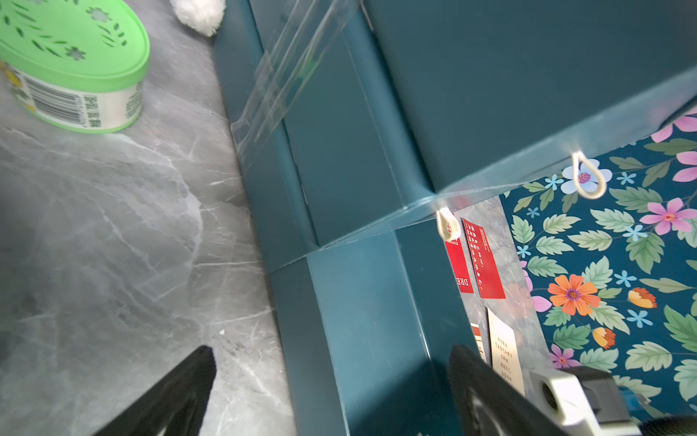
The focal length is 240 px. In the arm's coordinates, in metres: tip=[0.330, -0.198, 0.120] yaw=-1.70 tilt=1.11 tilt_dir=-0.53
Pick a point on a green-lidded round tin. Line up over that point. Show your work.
Green-lidded round tin: pixel (73, 46)
Spot straight below the gripper: (241, 359)
Error right in the picture ~ -0.131 m
Error up in the picture ~ 0.134 m
Picture right, in the arm's axes = (cos(yaw), sin(yaw)) = (cos(-1.70), sin(-1.70)) = (-0.129, -0.992)
Picture up, in the arm's axes = (-sin(yaw), cos(yaw)) = (0.992, -0.129)
Move = error right * picture right + error up * picture up = -0.131 * (-0.129, -0.992) + 0.134 * (0.992, -0.129) = (0.150, 0.113) m
Target = tip + move = (0.330, -0.198) + (0.150, 0.113) = (0.480, -0.085) m
Length of the move = sqrt(0.150**2 + 0.113**2) = 0.188 m
Lined up to begin with (within 0.02 m)? 0.188 >= 0.02, so no
